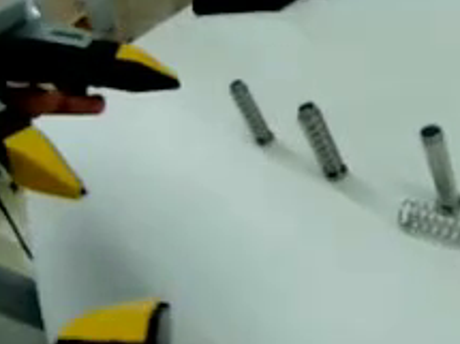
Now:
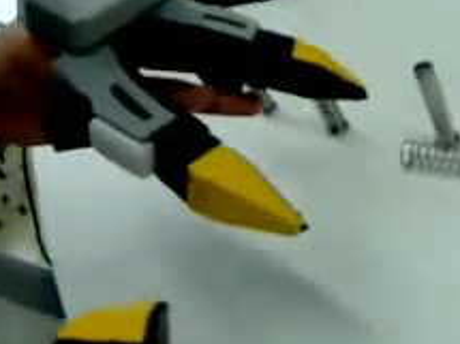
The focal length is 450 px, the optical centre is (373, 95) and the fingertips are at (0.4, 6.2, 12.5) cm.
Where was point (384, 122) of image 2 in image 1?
[383, 170]
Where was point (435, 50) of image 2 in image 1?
[443, 95]
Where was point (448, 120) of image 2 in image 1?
[451, 184]
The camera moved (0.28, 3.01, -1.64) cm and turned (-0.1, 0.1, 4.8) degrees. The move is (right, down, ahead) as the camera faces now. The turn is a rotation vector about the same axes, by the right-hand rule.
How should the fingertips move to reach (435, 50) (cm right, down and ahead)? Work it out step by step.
Same point in image 1: (443, 95)
Lens distortion: small
Corrected for the turn = (443, 95) rotated by (0.1, -0.1, -4.8) degrees = (442, 88)
Disparity in y = 88 - 50 = 38 px
Pixels from centre = 88 - 95 = -7 px
Depth = (focal length * move down - pixels from centre * move ahead) / disparity = (450 * 3.01 - (-7) * (-1.64)) / 38 = (1354.5 - 11.48) / 38 = 1343.02 / 38 = 35.3 cm
Right of the camera = (x - centre x) * depth / focal length = (435 - 373) * 35.3 / 450 = 4.9 cm
Down from the camera = (y - centre y) * depth / focal length = (50 - 95) * 35.3 / 450 = -3.5 cm
Offset = (right, down, depth) - fingertips = (4.9, -3.5, 35.3) - (0.4, 6.2, 12.5) = (4.5, -9.7, 22.8) cm
If I closed now, would that point be between the fingertips? no
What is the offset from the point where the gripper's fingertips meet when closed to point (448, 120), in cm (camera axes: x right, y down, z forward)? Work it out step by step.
Same point in image 1: (451, 184)
Lens distortion: small
Corrected for the turn = (451, 184) rotated by (0.1, -0.1, -4.8) degrees = (457, 176)
Disparity in y = 176 - 120 = 56 px
Pixels from centre = 176 - 95 = 81 px
Depth = (focal length * move down - pixels from centre * move ahead) / disparity = (450 * 3.01 - 81 * (-1.64)) / 56 = (1354.5 - (-132.84)) / 56 = 1487.34 / 56 = 26.6 cm
Right of the camera = (x - centre x) * depth / focal length = (448 - 373) * 26.6 / 450 = 4.4 cm
Down from the camera = (y - centre y) * depth / focal length = (120 - 95) * 26.6 / 450 = 1.5 cm
Offset = (right, down, depth) - fingertips = (4.4, 1.5, 26.6) - (0.4, 6.2, 12.5) = (4.0, -4.7, 14.1) cm
If I closed now, would that point be between the fingertips? no
